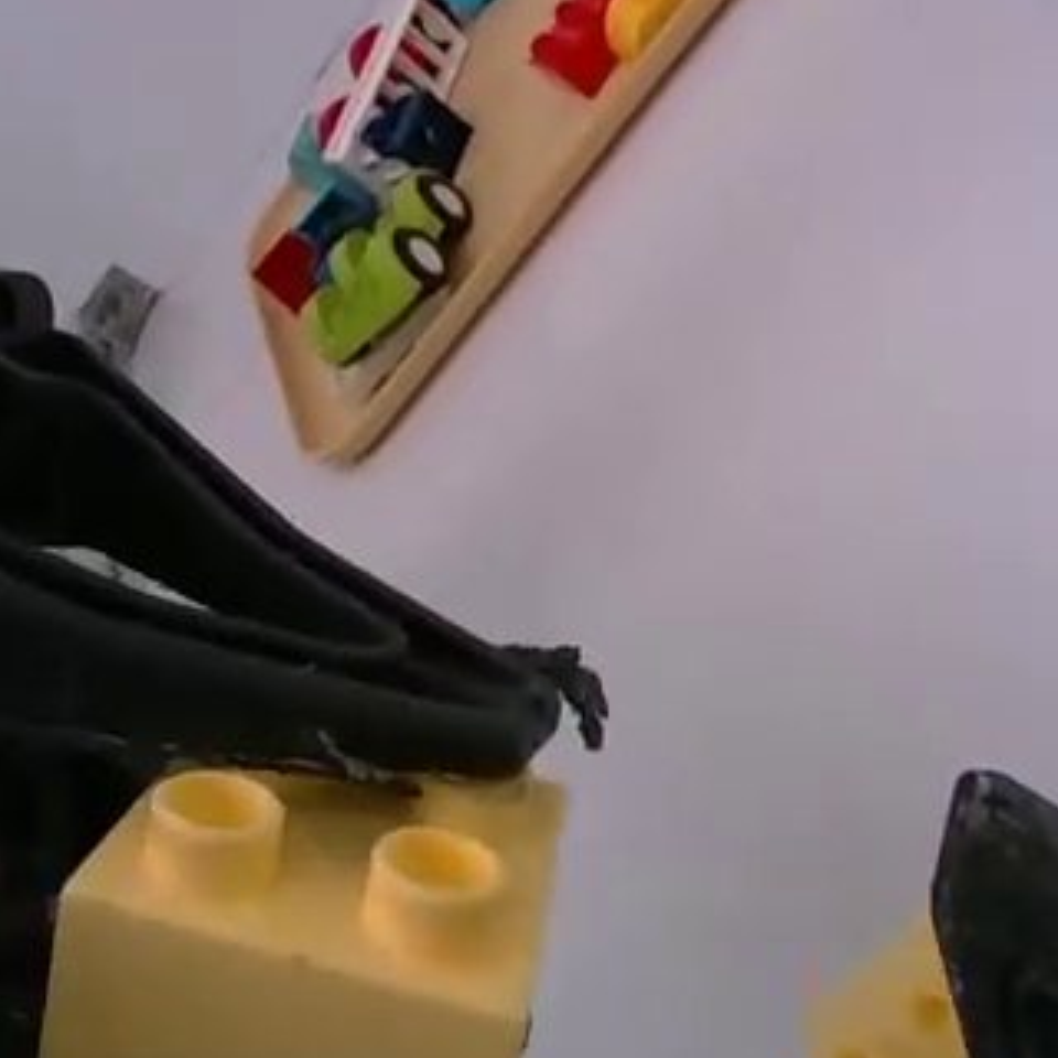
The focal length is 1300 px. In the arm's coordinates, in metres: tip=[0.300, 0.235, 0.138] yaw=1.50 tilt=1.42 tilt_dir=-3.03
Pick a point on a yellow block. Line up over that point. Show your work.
Yellow block: pixel (282, 1023)
Spot straight below the gripper: (410, 851)
Gap right in the image ≈ -0.006 m
Gap up in the image ≈ -0.011 m
Image right, in the arm's axes = (cos(yaw), sin(yaw)) = (cos(1.50), sin(1.50)) = (0.071, 0.997)
Image up, in the arm's axes = (-sin(yaw), cos(yaw)) = (-0.997, 0.071)
Move = gap right × image right + gap up × image up = -0.006 × (0.071, 0.997) + (-0.011) × (-0.997, 0.071) = (0.011, -0.007) m
New position = tip + move = (0.300, 0.235) + (0.011, -0.007) = (0.311, 0.228) m
Distance to move = √(0.011² + (-0.007)²) = 0.013 m
Lined up already (within 0.02 m)? 0.013 < 0.02, so yes
